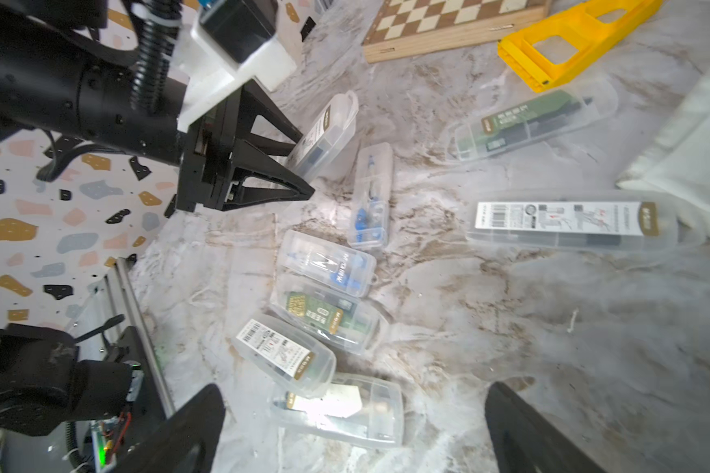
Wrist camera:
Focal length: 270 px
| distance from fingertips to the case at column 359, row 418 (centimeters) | 14.1 |
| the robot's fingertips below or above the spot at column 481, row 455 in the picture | above |
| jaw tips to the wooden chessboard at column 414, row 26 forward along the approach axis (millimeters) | 397 |
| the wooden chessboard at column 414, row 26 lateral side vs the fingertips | right |
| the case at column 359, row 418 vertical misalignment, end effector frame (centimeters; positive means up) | -12.3 |
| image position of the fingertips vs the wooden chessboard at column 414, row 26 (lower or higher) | lower |
